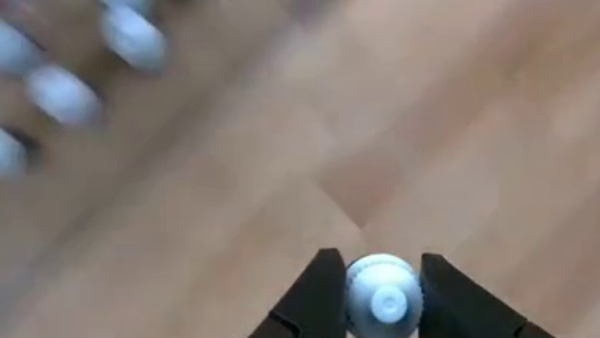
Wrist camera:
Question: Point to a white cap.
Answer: <382, 298>

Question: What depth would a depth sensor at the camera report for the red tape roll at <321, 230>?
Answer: not in the image

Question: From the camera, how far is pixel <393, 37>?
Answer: 26.4 centimeters

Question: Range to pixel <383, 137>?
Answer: 26.3 centimeters

